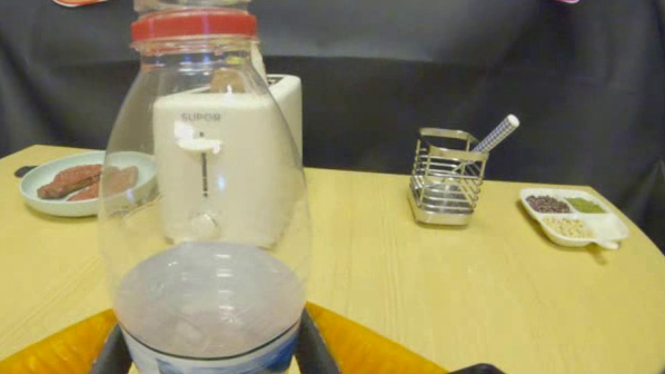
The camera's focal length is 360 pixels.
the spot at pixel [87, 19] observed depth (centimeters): 56
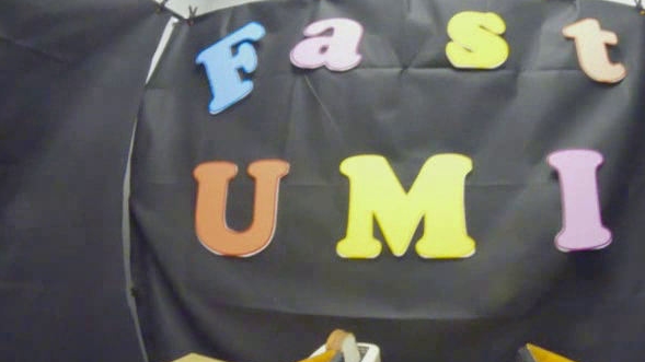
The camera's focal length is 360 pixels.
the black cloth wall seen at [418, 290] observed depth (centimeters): 79
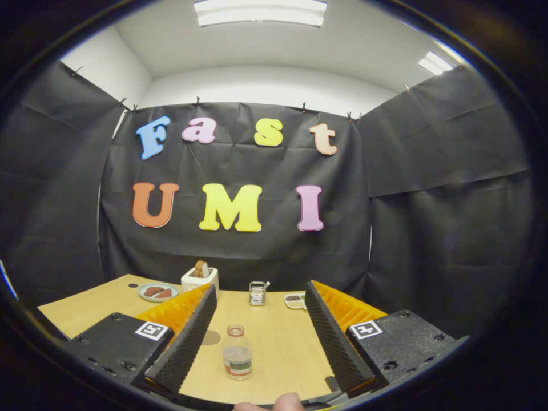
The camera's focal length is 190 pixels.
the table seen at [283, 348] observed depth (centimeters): 39
